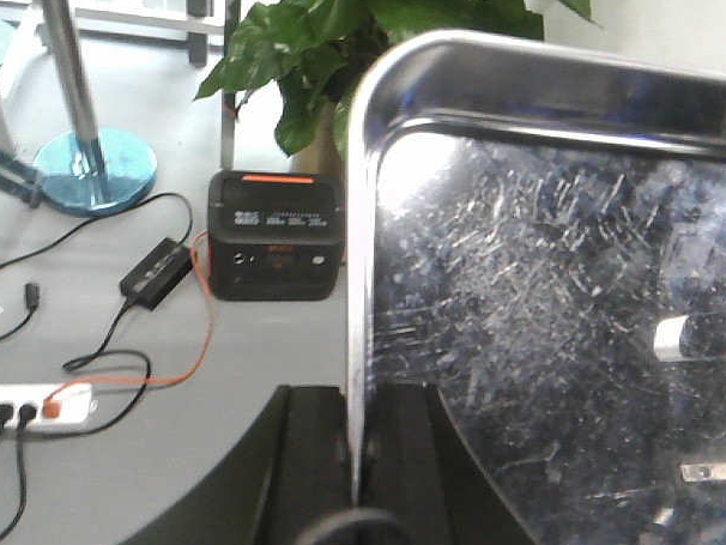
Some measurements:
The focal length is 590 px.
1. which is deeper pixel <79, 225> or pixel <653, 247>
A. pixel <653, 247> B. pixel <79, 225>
B
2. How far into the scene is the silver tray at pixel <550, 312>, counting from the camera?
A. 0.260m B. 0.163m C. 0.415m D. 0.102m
B
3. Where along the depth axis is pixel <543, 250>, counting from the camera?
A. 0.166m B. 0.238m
A
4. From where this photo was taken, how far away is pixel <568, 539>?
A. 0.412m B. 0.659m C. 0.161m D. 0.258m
C
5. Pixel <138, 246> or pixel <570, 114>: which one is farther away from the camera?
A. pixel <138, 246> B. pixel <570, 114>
A
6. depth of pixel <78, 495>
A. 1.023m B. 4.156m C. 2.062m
A
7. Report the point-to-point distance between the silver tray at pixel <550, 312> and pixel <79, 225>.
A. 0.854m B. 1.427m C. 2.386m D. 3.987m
B
